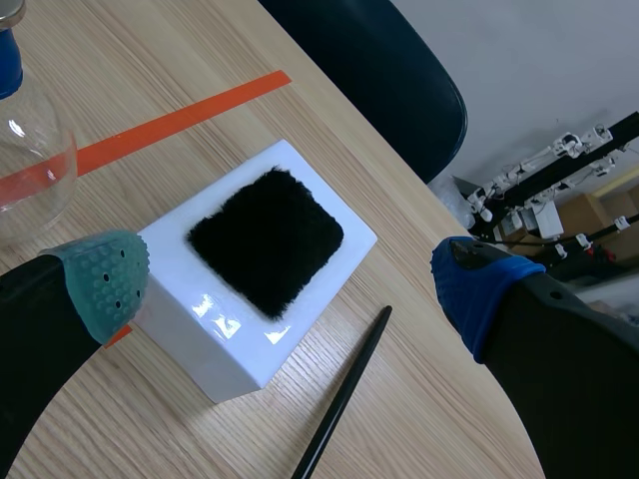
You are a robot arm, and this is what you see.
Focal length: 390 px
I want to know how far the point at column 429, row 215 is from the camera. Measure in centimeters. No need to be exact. 49 centimeters
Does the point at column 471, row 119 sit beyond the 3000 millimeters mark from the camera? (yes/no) No
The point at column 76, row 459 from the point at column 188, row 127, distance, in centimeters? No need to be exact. 27 centimeters
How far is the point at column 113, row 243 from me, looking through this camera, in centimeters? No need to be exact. 10 centimeters
